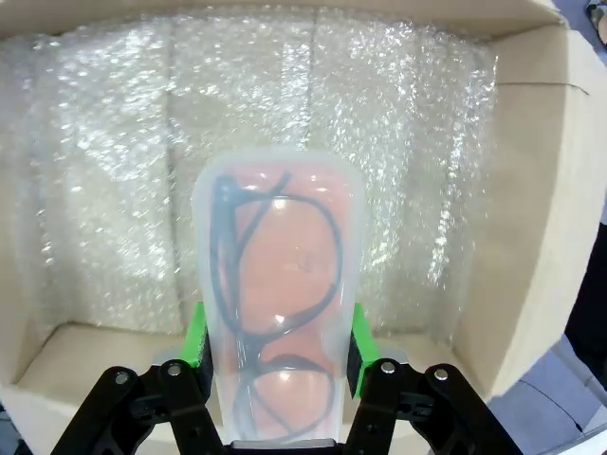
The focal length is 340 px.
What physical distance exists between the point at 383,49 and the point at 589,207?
7.77 inches

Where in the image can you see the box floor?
(266,142)

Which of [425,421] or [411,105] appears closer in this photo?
[425,421]

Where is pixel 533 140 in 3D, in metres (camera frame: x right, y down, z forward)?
(0.137, -0.056, 0.169)

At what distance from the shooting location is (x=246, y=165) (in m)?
0.112

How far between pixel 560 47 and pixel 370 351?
18.8 centimetres

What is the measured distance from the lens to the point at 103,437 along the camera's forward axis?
0.068 meters

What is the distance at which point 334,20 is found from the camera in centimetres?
19.0

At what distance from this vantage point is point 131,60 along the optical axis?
0.632ft

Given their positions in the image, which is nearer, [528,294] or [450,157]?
[528,294]

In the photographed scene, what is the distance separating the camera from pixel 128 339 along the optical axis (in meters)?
0.248

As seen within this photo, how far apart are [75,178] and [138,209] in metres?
0.059

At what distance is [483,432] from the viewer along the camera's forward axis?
7.0 centimetres

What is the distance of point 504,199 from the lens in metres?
0.200

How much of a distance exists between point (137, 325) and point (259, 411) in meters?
0.177

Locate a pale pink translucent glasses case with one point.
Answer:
(280, 285)

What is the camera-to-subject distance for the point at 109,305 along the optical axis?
0.828 ft

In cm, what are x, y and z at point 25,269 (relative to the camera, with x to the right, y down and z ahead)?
(-22.1, 2.8, 20.8)

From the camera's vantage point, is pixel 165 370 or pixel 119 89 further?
pixel 119 89
